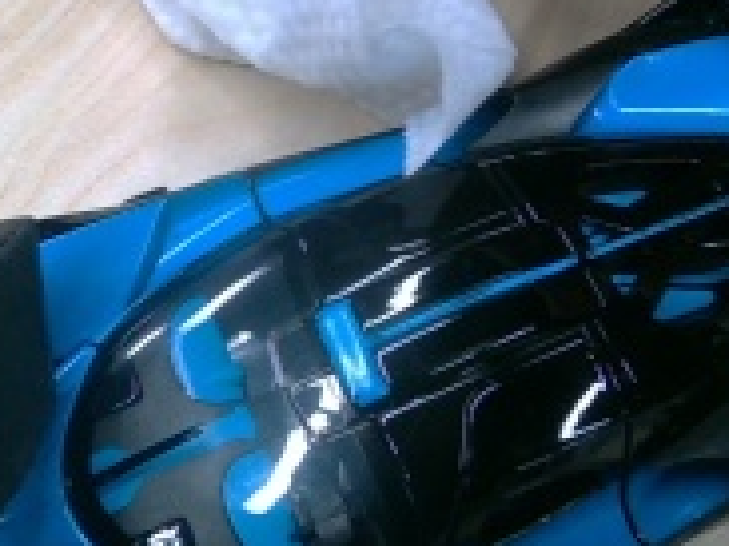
How much distance separates the camera from the spot at x=101, y=273? 10.3 centimeters
Depth reading at the spot at x=133, y=261? 10.4 centimeters
Check whether the distance from the camera to the spot at x=396, y=320 exceeds 5 centimeters. yes
Say how far the spot at x=133, y=261 is from the spot at x=396, y=320. 3.4 centimeters
Range to the spot at x=264, y=45? 13.6 centimeters
Guess how far the spot at x=495, y=372 is from the lens. 9.4 centimeters
How far away from the viewer does the spot at x=384, y=392 sit? 9.1 centimeters
i need the depth for the spot at x=507, y=408 9.3 centimeters
